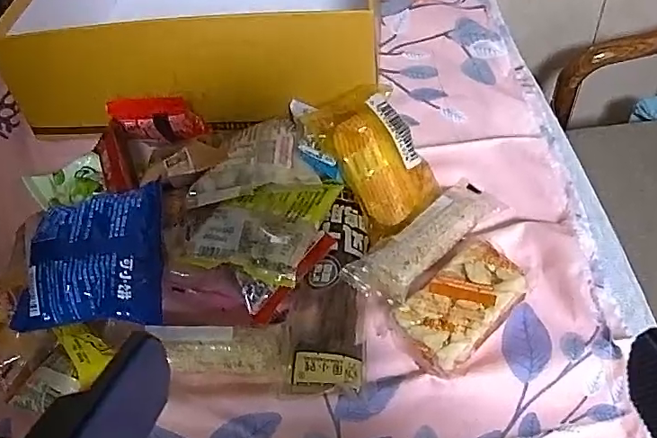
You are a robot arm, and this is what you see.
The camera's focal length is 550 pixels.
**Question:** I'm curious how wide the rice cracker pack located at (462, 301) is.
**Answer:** About 5.2 cm, judging by the image.

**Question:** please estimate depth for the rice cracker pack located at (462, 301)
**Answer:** The rice cracker pack located at (462, 301) sits about 31.7 cm away.

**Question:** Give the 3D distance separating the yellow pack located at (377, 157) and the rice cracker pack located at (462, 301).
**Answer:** 10.3 cm or so.

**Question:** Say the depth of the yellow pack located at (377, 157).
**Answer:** It's roughly 34.7 cm from the lens.

